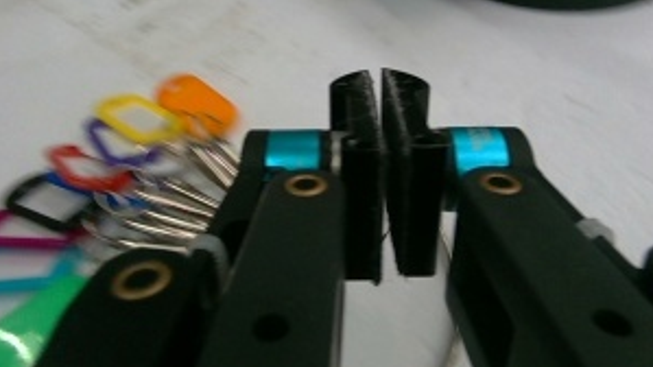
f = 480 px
[request] Let's figure out how wide the orange tag at (186,97) is. Use inches. Tell me briefly.
[reply] Around 0.8 in, I'd say.
[request] Distance of the orange tag at (186,97) from the lens in inches? Answer in a sentence.
[reply] I'd estimate 8.2 in.
